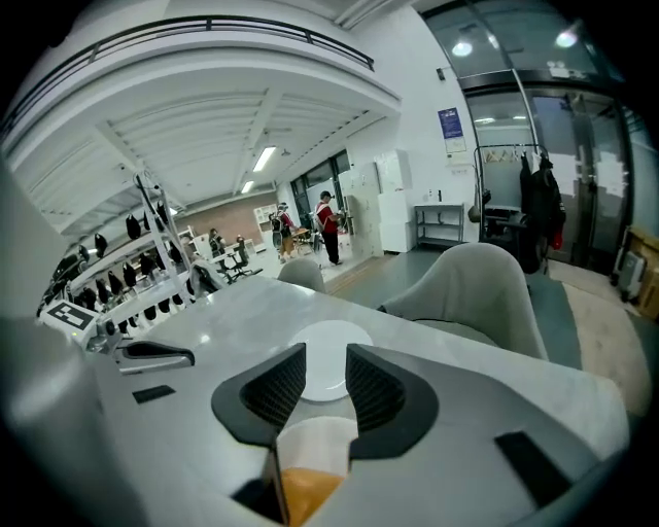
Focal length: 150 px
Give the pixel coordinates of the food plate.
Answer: (332, 365)
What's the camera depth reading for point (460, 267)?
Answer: 0.413m
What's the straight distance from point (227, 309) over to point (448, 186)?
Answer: 2.943m
